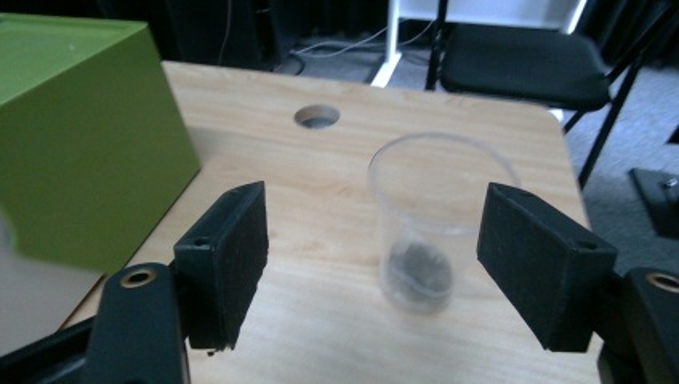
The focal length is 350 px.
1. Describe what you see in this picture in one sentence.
My two black gripper jaws are spread over a light wooden table holding a clear cup and a green box-like object, with a black chair in the background.
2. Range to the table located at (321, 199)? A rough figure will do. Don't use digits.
Two hundred ninety millimetres.
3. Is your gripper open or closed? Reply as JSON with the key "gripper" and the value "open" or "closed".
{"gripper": "open"}
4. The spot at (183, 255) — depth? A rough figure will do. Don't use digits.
Sixty-eight millimetres.
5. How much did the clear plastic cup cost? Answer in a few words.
Can't tell from the photo.
